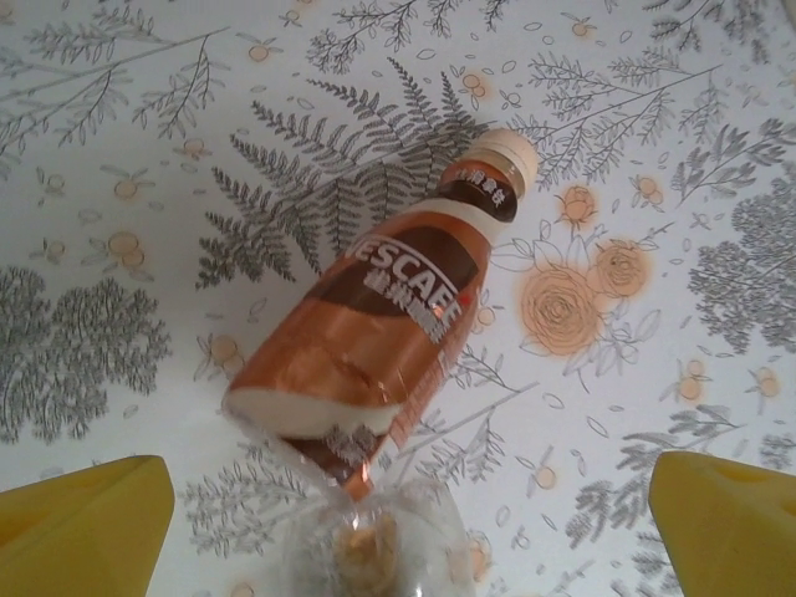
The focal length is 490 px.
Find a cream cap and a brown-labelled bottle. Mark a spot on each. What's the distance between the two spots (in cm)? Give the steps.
Cream cap: pixel (509, 152), depth ≈ 20.6 cm
Brown-labelled bottle: pixel (398, 328), depth ≈ 15.2 cm
Gap across the image ≈ 8.6 cm
Depth gap = 20.6 − 15.2 = 5.4 cm
Total distance = √(gap across the image² + depth gap²) = √(8.6² + 5.4²) = 10.2 cm
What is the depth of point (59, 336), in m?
0.186
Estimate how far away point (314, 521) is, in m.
0.191
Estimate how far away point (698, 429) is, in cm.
23.4
